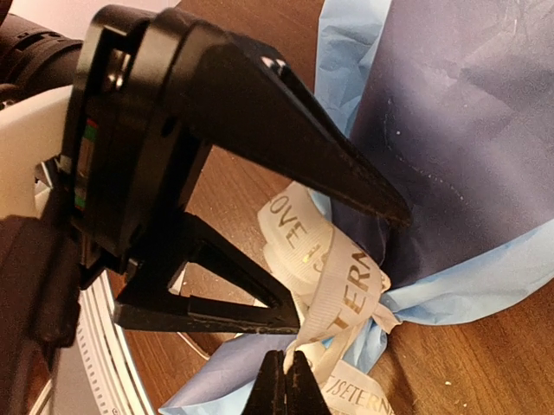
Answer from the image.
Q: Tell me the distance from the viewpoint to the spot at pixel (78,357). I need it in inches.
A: 12.7
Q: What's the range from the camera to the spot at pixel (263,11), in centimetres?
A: 30.9
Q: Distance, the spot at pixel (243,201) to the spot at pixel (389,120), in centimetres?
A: 17.2
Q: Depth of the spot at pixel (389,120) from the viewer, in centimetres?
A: 9.4
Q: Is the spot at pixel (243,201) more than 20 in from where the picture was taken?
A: No
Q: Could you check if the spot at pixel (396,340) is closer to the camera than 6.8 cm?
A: No
